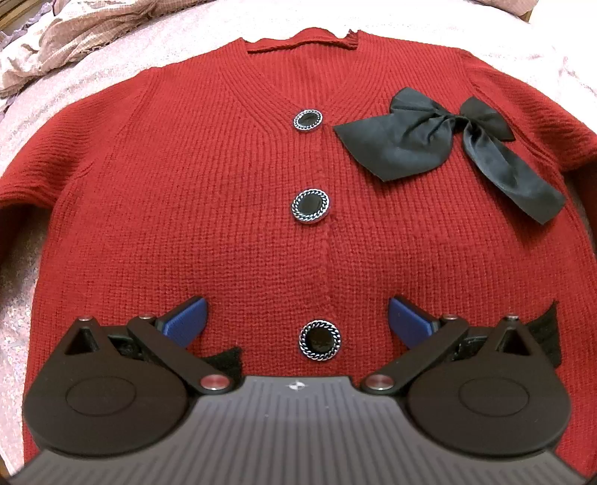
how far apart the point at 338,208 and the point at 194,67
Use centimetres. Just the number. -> 23
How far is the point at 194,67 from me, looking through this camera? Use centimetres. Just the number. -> 24
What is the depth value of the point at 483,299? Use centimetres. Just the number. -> 13
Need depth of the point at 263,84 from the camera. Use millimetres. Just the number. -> 218
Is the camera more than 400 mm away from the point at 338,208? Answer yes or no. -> No.
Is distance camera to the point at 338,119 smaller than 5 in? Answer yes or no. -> No.
